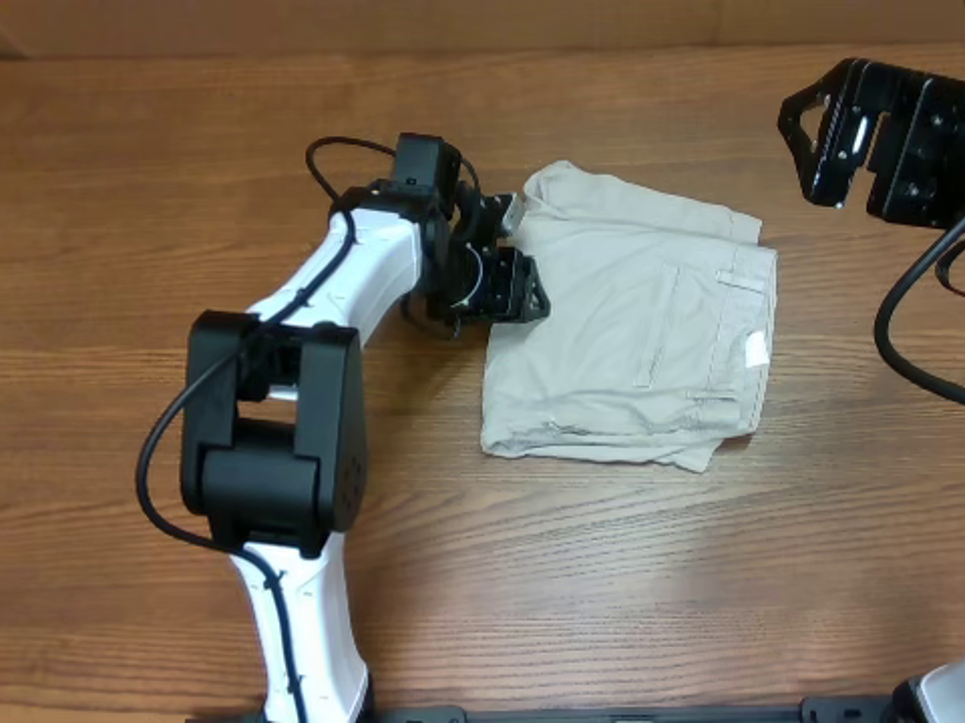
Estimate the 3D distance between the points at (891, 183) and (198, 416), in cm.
39.0
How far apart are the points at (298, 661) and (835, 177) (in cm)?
46.0
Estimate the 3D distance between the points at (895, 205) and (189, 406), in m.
0.392
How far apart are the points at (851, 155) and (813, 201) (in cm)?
2.7
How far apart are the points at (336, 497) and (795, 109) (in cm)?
32.9
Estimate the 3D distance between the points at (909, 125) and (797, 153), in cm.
7.0
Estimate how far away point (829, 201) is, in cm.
43.9
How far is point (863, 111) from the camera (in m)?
0.419
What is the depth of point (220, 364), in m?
0.517
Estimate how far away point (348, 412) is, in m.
0.526
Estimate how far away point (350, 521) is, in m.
0.556
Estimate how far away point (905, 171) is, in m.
0.416
